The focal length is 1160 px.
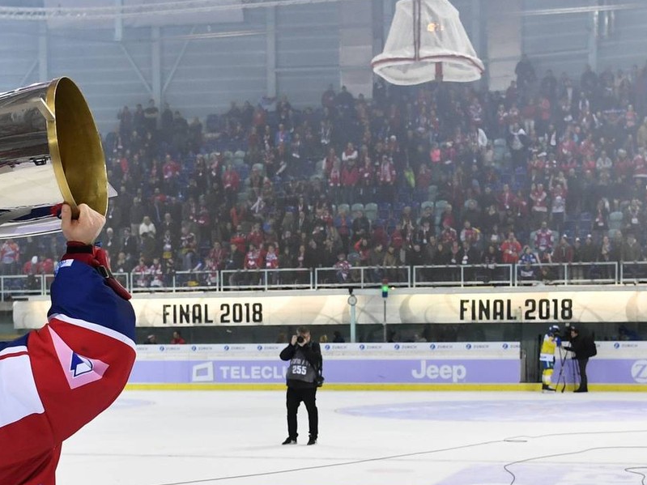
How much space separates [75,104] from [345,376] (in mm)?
24136

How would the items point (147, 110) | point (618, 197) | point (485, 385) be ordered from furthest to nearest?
point (147, 110), point (618, 197), point (485, 385)

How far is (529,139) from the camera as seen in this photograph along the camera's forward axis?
105ft

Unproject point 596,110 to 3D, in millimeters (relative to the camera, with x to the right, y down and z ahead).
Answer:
(7304, -3550, 31928)

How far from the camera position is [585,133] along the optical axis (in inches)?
1241

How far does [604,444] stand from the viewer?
13540 mm

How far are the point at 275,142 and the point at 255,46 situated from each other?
4.19 meters

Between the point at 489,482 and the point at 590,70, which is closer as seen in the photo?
the point at 489,482

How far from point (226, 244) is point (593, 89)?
10.9 meters

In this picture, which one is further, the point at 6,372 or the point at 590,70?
the point at 590,70

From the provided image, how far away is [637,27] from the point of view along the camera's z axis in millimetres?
33562

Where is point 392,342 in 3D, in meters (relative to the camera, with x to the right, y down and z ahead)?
(1.53, 2.25, 26.35)

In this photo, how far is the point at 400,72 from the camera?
19324mm

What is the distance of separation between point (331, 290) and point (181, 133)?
29.7ft

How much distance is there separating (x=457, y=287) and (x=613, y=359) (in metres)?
4.04

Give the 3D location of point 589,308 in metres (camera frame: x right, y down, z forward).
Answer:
(5.82, 1.46, 26.18)

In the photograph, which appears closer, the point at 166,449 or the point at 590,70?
the point at 166,449

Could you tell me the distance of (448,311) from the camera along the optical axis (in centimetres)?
2703

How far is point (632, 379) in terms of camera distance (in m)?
24.6

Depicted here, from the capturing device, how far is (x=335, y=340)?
28.0 meters

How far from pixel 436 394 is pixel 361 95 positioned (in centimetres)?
1267

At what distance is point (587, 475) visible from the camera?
35.2ft

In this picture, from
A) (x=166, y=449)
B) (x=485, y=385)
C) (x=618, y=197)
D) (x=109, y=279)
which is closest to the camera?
(x=109, y=279)
